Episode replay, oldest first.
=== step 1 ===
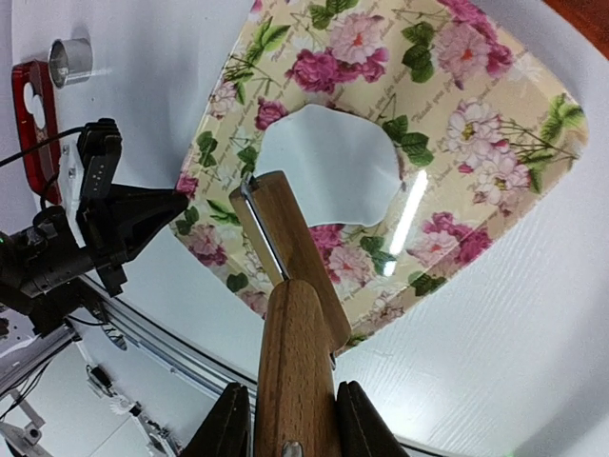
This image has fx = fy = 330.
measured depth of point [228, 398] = 3.1 in
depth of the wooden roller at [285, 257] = 5.8 in
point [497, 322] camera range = 8.3 in
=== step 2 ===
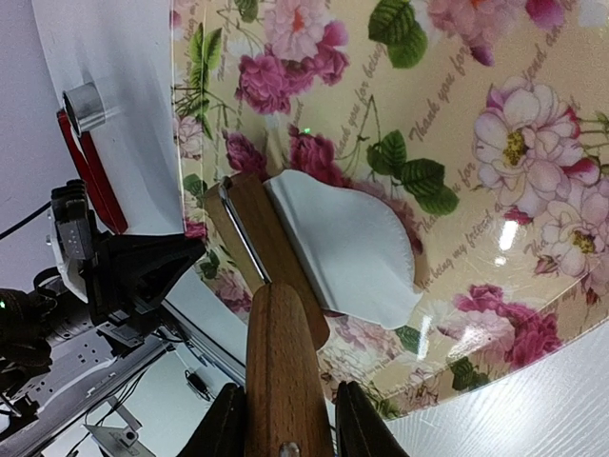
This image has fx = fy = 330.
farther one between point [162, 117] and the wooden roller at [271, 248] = point [162, 117]
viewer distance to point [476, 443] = 6.6 in
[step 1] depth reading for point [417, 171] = 7.7 in
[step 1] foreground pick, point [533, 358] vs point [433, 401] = point [533, 358]
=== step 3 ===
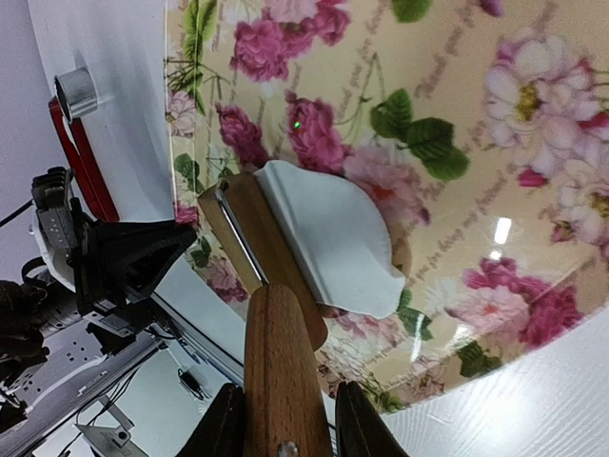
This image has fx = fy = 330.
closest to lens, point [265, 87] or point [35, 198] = point [265, 87]
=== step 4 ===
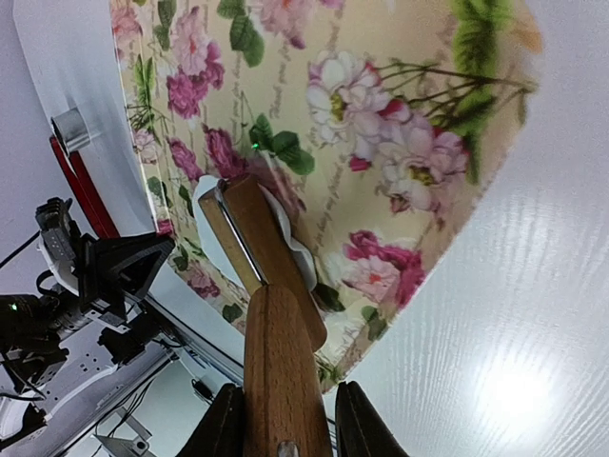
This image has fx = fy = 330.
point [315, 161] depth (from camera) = 5.2 in
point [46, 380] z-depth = 11.3 in
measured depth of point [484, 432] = 6.5 in
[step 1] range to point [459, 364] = 9.5 in
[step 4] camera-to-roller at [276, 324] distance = 4.5 in
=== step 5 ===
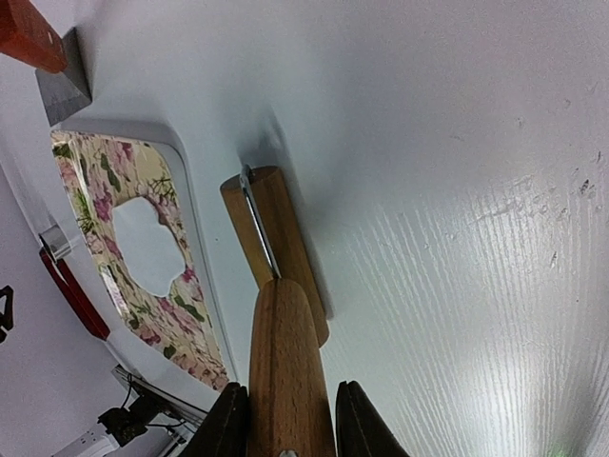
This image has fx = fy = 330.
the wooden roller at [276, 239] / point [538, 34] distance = 5.4 in
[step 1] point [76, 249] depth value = 8.8 in
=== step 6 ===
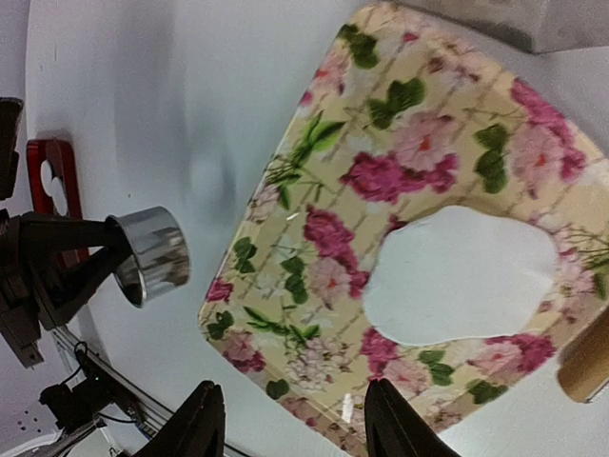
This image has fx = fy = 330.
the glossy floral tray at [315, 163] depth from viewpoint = 7.9 in
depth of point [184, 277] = 7.9 in
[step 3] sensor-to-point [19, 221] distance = 20.3 in
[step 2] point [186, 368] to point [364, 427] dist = 42.1 in
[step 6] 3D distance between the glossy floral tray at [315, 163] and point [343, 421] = 8.7 in
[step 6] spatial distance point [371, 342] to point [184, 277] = 5.3 in
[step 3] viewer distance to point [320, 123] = 4.9 in
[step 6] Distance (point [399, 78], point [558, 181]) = 4.1 in
